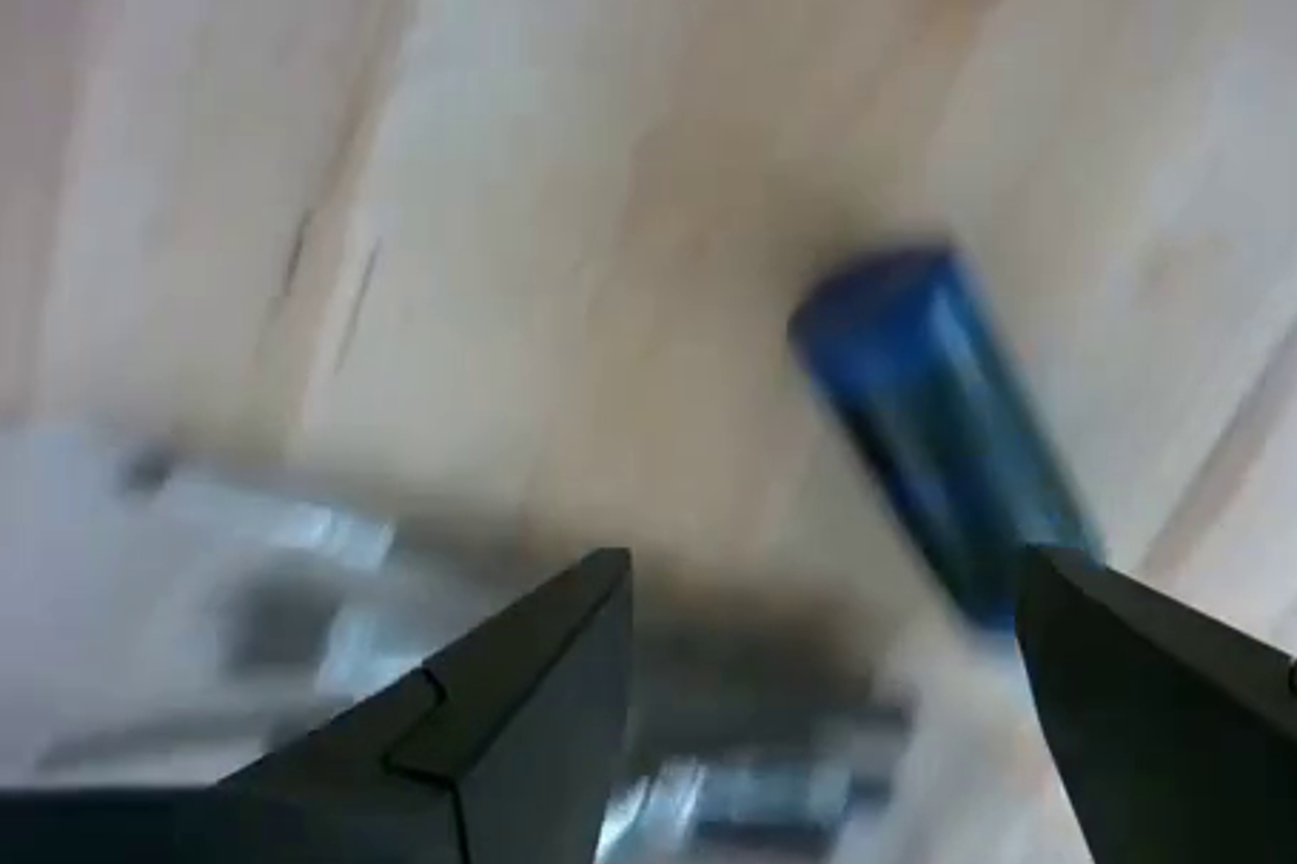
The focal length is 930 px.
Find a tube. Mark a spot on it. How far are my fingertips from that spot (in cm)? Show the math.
Where the fingertips would meet: pixel (850, 602), depth ~ 10.9 cm
Tube: pixel (942, 474), depth ~ 16.4 cm
Forward = object depth - fingertip depth = 16.4 - 10.9 = 5.5 cm
Right of the fingertips ~ 2.2 cm
Down from the fingertips ~ -1.3 cm
Straight-line distance = sqrt(forward**2 + right**2 + down**2) = sqrt(5.5**2 + 2.2**2 + (-1.3)**2) = 6.1 cm
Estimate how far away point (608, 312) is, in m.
0.176
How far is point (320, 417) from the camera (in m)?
0.178
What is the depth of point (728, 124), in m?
0.165
